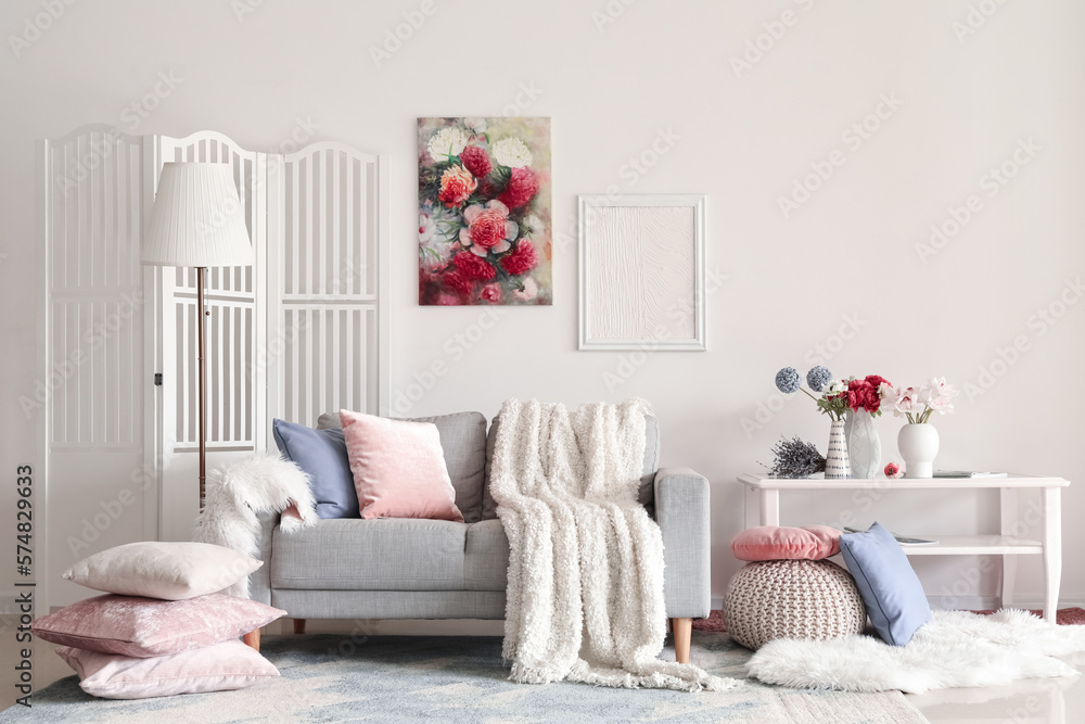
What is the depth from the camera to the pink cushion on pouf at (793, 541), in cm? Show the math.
Edge pixels: (731, 543), (839, 543)
Physical size across the line of sight ≈ 36.7 cm
Size in pixels = 839 - 731 = 108 px
Focal length ≈ 920 px
Depth = focal length × physical size / size in pixels = 920 × 36.7 / 108 = 312.6 cm
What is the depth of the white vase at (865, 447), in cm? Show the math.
Edge pixels: (859, 409), (871, 478)
Physical size across the line of sight ≈ 27.8 cm
Size in pixels = √((871 - 859)² + (478 - 409)²) = 70 px
Depth = focal length × physical size / size in pixels = 920 × 27.8 / 70 = 365.4 cm
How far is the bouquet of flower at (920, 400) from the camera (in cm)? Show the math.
Edge pixels: (892, 411), (957, 391)
Physical size across the line of sight ≈ 26.5 cm
Size in pixels = √((957 - 892)² + (411 - 391)²) = 68 px
Depth = focal length × physical size / size in pixels = 920 × 26.5 / 68 = 358.5 cm
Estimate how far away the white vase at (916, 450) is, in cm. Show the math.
Edge pixels: (918, 423), (918, 478)
Physical size across the line of sight ≈ 21.7 cm
Size in pixels = 478 - 423 = 55 px
Depth = focal length × physical size / size in pixels = 920 × 21.7 / 55 = 363.0 cm
